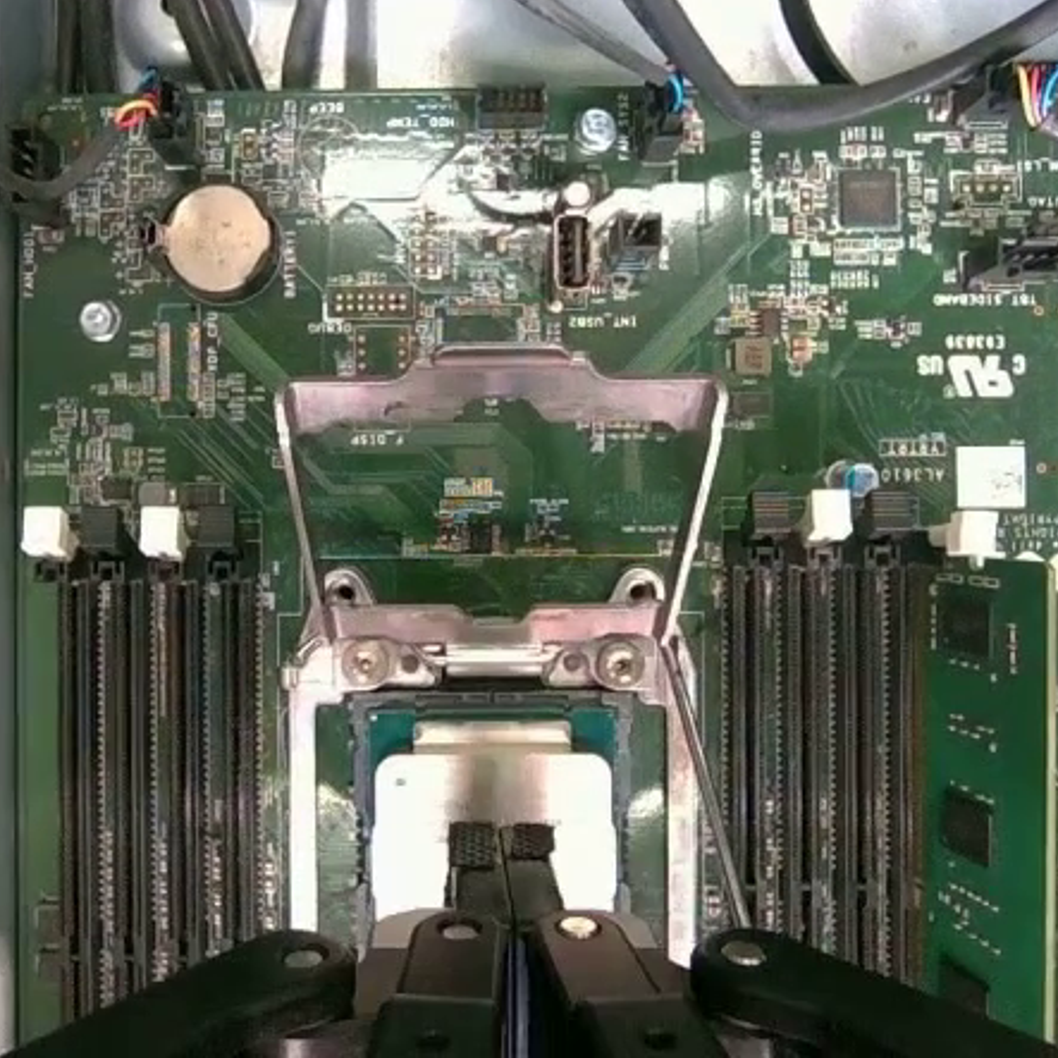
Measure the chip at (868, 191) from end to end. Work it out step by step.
True size ≈ 1.1 cm
Edges: (868, 168), (868, 228)
Size in the image = 228 - 168 = 60 px
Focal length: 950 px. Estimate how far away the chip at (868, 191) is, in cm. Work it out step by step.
Depth = focal length * true size / size in the image = 950 * 1.1 / 60 = 17.4 cm
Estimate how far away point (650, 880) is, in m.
0.175
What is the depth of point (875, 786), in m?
0.173
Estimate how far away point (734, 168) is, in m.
0.179
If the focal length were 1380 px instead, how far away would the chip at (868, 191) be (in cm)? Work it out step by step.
Depth = focal length * true size / size in the image = 1380 * 1.1 / 60 = 25.3 cm
